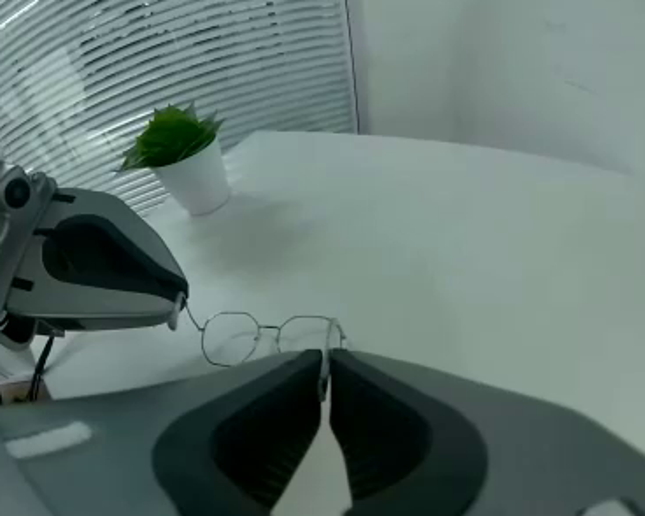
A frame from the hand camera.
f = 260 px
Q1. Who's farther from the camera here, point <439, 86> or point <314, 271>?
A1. Point <439, 86> is further.

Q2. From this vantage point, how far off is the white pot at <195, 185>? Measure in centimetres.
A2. The white pot at <195, 185> sits about 34 centimetres away.

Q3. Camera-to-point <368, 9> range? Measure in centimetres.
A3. It's about 46 centimetres away.

